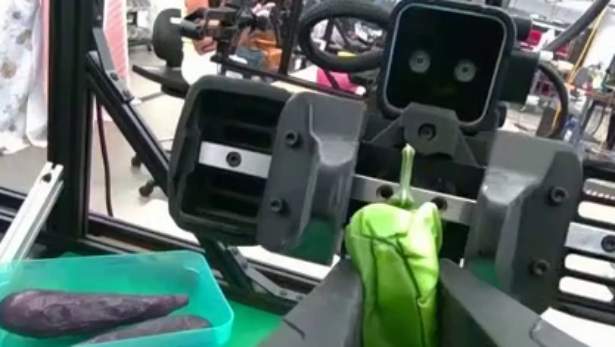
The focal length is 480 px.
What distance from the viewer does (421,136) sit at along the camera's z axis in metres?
0.186

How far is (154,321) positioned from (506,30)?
0.395 metres

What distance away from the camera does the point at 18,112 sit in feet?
10.651

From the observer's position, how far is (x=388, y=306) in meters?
0.094

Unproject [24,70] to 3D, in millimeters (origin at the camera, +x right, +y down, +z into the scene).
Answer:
(-1776, -643, 3176)

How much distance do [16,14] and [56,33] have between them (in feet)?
9.705

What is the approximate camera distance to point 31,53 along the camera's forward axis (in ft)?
10.497

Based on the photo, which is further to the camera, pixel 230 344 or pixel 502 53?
pixel 230 344

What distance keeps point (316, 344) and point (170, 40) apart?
10.157ft

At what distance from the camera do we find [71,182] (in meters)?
0.582

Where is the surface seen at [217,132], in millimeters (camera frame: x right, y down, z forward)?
(-35, -16, 191)

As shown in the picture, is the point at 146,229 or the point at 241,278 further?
the point at 146,229

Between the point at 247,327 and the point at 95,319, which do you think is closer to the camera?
the point at 95,319

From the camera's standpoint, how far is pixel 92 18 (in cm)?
52.9

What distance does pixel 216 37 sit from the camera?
2235 mm

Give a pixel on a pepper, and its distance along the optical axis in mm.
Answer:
(395, 287), 94 mm

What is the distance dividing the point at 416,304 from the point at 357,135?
8.3 cm

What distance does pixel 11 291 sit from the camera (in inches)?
17.33
